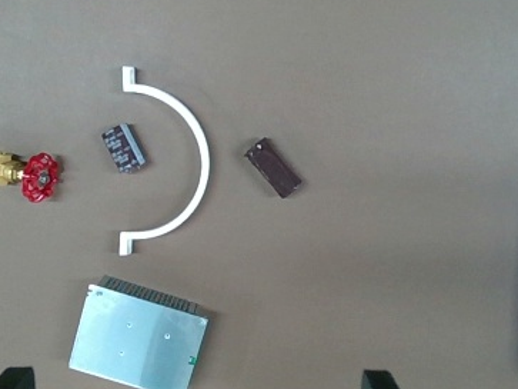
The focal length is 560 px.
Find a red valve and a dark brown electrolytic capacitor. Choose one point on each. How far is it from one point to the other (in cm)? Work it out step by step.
Red valve: at (39, 176), depth ≈ 56.5 cm
Dark brown electrolytic capacitor: at (261, 155), depth ≈ 57.8 cm
Difference in the image plane ≈ 22.9 cm
Depth difference = 57.8 − 56.5 = 1.3 cm
Straight-line distance = √(difference in the image plane² + depth difference²) = √(22.9² + 1.3²) = 22.9 cm
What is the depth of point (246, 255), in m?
0.608
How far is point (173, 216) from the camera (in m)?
0.604
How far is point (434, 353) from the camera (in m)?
0.620
